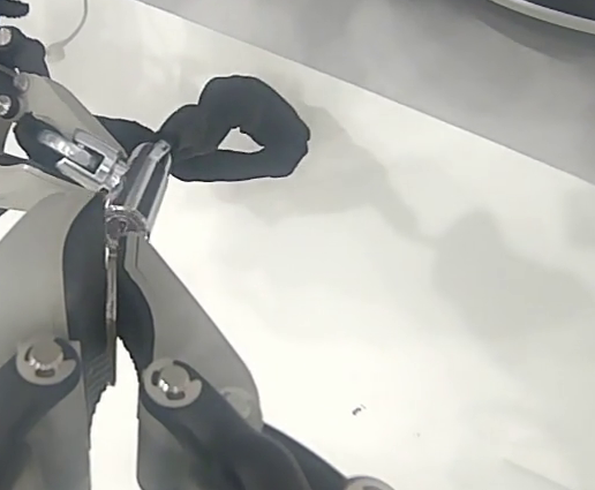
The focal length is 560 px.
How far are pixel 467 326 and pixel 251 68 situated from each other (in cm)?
24.0

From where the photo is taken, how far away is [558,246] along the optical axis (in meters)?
0.38

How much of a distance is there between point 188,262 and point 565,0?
1.757ft

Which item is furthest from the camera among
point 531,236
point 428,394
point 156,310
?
point 428,394

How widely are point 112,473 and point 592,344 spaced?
1.446 feet

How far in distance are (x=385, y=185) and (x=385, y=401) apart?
0.16m

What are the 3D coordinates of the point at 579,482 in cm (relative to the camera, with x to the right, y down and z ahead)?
(16.5, 14.2, 38.8)

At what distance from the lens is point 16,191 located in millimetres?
187

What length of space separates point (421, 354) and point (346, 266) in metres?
0.08

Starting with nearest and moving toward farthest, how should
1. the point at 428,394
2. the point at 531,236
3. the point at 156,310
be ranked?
the point at 156,310 < the point at 531,236 < the point at 428,394

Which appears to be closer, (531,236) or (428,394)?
(531,236)

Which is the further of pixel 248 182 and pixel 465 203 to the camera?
pixel 248 182

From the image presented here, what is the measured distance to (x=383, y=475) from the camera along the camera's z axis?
17.43 inches

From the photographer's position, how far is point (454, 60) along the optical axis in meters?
0.99

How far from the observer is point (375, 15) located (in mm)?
1030

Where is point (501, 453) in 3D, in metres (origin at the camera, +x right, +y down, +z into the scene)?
(0.127, 0.134, 0.405)

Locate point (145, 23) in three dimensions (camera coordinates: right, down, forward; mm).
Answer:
(-129, -199, 475)

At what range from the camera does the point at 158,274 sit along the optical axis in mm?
113

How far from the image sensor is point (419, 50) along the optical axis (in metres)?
1.01

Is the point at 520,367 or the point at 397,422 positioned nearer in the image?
the point at 520,367

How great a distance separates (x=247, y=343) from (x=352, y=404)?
0.305 feet

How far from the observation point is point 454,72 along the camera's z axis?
99.6 centimetres

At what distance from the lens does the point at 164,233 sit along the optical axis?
0.49 m
